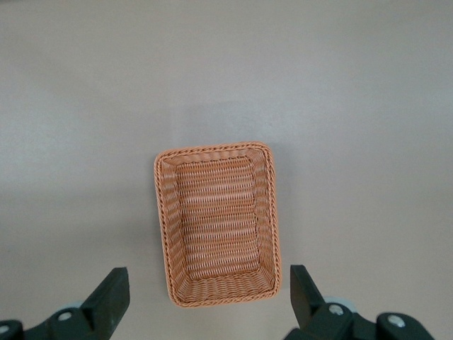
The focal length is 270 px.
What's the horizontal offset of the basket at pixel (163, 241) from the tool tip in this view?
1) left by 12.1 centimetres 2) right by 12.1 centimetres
1
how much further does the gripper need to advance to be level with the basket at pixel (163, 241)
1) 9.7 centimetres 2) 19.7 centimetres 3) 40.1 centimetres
3
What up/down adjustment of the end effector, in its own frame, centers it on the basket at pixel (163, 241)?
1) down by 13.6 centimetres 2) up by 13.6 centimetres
1
